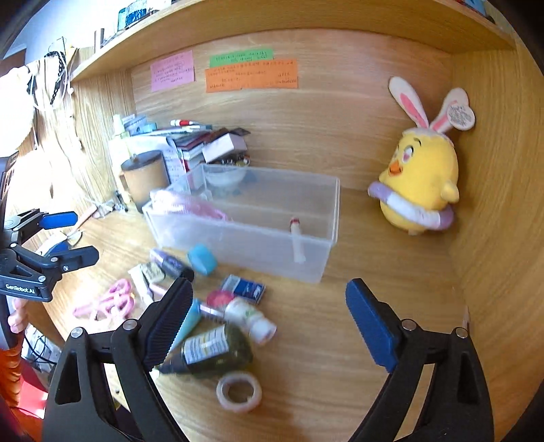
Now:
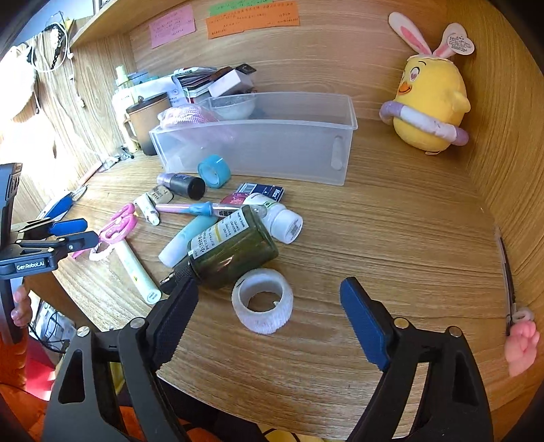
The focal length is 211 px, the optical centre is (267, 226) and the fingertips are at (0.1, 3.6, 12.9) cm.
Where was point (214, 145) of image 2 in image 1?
[203, 233]
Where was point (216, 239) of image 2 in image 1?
[204, 354]
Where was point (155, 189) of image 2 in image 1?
[148, 266]
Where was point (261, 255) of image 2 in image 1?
[239, 364]
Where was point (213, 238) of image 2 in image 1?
[201, 352]
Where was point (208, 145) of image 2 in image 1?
[197, 231]
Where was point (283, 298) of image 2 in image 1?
[254, 395]
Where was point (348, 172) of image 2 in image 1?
[327, 267]
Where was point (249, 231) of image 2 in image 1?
[229, 354]
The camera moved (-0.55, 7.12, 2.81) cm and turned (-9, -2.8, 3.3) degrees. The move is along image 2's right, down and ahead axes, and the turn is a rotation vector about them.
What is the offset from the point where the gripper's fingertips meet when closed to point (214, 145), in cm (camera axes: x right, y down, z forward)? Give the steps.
Match in image 1: (203, 233)
Lens distortion: too large to triangulate
Depth: about 23.0 cm
Right of the camera: about -6.3 cm
Down from the camera: about -9.6 cm
Offset = (right, down, depth) - fingertips = (-6.3, -9.6, 23.0) - (0.1, 3.6, 12.9) = (-6.4, -13.2, 10.1) cm
If I closed now, would that point be between the fingertips? no
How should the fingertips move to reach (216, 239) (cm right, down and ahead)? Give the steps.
Match in image 1: (204, 354)
Lens distortion: too large to triangulate
Depth: about 12.8 cm
Right of the camera: about -3.2 cm
Down from the camera: about 0.9 cm
Offset = (right, down, depth) - fingertips = (-3.2, 0.9, 12.8) - (0.1, 3.6, 12.9) = (-3.3, -2.7, -0.1) cm
If I closed now, would that point be between the fingertips? no
